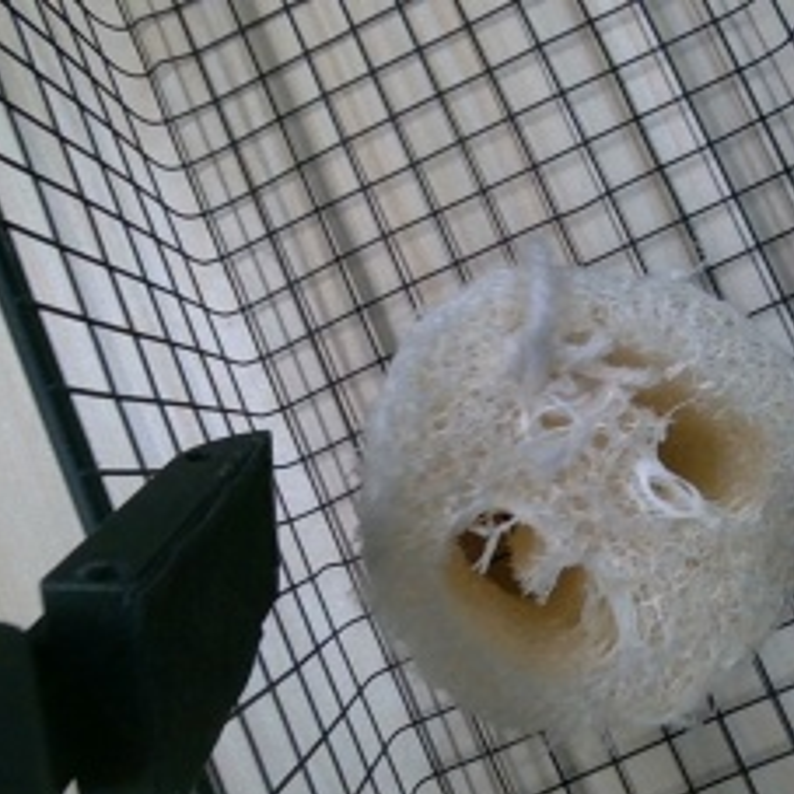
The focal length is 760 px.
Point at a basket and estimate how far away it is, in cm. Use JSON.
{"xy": [250, 169], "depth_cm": 18.6}
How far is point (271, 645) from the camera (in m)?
0.181
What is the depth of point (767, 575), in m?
0.097
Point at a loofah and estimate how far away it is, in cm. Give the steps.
Pixel: (596, 445)
Edges: (565, 733), (615, 277)
Size in pixels = sqrt((615 - 565)**2 + (733 - 277)**2) = 459 px
True size ~ 5.8 cm
Depth = focal length * true size / size in pixels = 760 * 5.8 / 459 = 9.6 cm
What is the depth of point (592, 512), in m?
0.095
